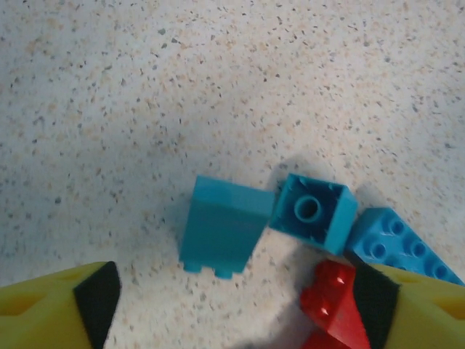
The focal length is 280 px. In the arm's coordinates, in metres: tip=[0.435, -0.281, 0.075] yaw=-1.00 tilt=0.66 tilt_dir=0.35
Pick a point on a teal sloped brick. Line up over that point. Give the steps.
Teal sloped brick: at (221, 225)
Spot straight below the gripper: (223, 263)
Gap right in the picture ≈ -0.002 m
Gap up in the picture ≈ 0.017 m
Picture right, in the arm's axes = (cos(yaw), sin(yaw)) = (cos(-1.00), sin(-1.00)) = (0.540, -0.841)
Picture up, in the arm's axes = (-sin(yaw), cos(yaw)) = (0.841, 0.540)
Move = gap right × picture right + gap up × picture up = -0.002 × (0.540, -0.841) + 0.017 × (0.841, 0.540) = (0.013, 0.011) m
Target = tip + move = (0.435, -0.281) + (0.013, 0.011) = (0.448, -0.270) m
Distance to move = √(0.013² + 0.011²) = 0.017 m
Lined up before moving (within 0.02 m)? 0.017 < 0.02, so yes
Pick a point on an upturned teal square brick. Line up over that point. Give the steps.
Upturned teal square brick: at (314, 213)
Spot straight below the gripper: (223, 263)
Gap right in the picture ≈ 0.046 m
Gap up in the picture ≈ 0.022 m
Picture right, in the arm's axes = (cos(yaw), sin(yaw)) = (cos(-1.00), sin(-1.00)) = (0.540, -0.841)
Picture up, in the arm's axes = (-sin(yaw), cos(yaw)) = (0.841, 0.540)
Move = gap right × picture right + gap up × picture up = 0.046 × (0.540, -0.841) + 0.022 × (0.841, 0.540) = (0.043, -0.027) m
Target = tip + move = (0.435, -0.281) + (0.043, -0.027) = (0.478, -0.308) m
Distance to move = √(0.043² + (-0.027)²) = 0.051 m
Lined up before moving (within 0.02 m)? 0.051 ≥ 0.02, so no
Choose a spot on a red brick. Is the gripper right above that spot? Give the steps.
Red brick: at (333, 294)
Spot straight below the gripper: (223, 263)
Gap right in the picture ≈ 0.050 m
Gap up in the picture ≈ -0.014 m
Picture right, in the arm's axes = (cos(yaw), sin(yaw)) = (cos(-1.00), sin(-1.00)) = (0.540, -0.841)
Picture up, in the arm's axes = (-sin(yaw), cos(yaw)) = (0.841, 0.540)
Move = gap right × picture right + gap up × picture up = 0.050 × (0.540, -0.841) + (-0.014) × (0.841, 0.540) = (0.015, -0.050) m
Target = tip + move = (0.435, -0.281) + (0.015, -0.050) = (0.450, -0.331) m
Distance to move = √(0.015² + (-0.050)²) = 0.052 m
Lined up (within 0.02 m)? 0.052 ≥ 0.02, so no
